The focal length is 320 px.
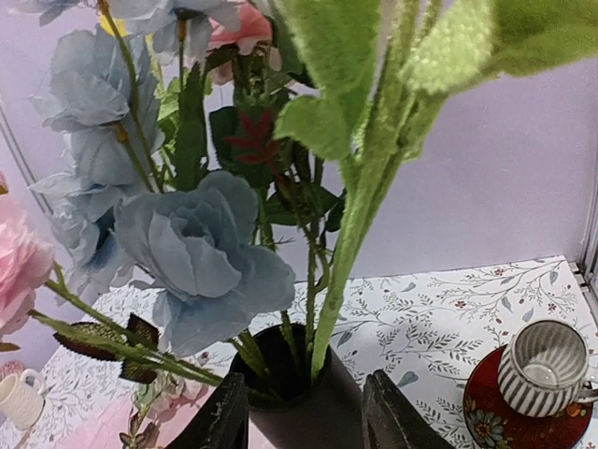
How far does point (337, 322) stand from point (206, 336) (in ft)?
1.256

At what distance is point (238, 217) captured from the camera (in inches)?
4.67

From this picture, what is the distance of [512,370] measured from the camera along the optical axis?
0.780 ft

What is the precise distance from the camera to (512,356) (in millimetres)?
243

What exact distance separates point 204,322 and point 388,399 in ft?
0.239

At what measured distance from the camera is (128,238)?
108mm

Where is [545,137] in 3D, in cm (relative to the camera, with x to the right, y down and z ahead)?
(32.0, -11.2, 32.2)

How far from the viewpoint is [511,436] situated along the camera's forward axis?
22.9 cm

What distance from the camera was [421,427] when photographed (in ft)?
0.193

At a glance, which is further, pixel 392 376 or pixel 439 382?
pixel 392 376

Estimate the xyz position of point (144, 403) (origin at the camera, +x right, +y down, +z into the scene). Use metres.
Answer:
(-0.225, 0.260, 0.369)

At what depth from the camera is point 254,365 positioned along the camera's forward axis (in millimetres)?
188

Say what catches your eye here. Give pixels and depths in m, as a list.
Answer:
- cup (542, 369): 0.271 m

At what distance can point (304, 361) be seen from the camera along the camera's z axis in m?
0.196

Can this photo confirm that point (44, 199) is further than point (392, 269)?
Yes

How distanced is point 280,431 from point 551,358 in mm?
318

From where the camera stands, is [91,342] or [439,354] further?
[439,354]

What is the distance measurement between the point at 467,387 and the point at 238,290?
12.69 inches
